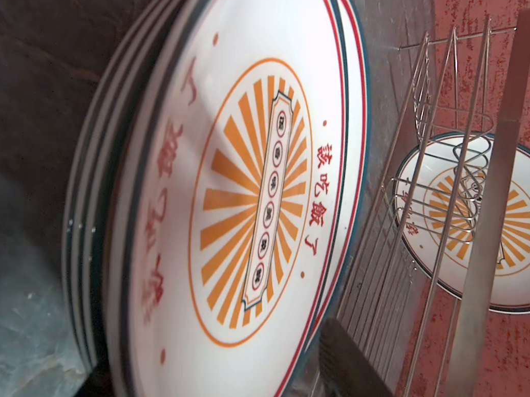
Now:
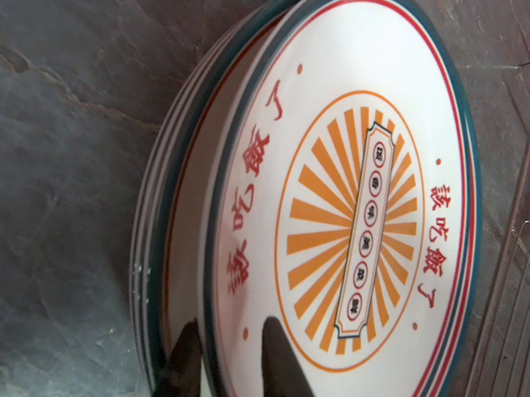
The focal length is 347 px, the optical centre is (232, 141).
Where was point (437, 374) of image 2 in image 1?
[323, 304]
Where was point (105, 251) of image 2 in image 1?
[24, 212]
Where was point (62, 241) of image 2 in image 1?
out of view
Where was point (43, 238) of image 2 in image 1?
out of view
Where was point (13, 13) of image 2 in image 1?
out of view
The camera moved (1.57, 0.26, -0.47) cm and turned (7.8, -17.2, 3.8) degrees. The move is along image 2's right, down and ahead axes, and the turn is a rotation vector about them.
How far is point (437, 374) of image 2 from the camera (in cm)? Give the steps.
Same point in image 1: (323, 304)
Lens distortion: small, but non-square pixels can throw off triangulation
Estimated depth ~ 17.5 cm
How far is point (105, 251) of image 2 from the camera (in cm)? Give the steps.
Same point in image 1: (24, 212)
Lens distortion: small, but non-square pixels can throw off triangulation
Estimated depth ~ 11.8 cm
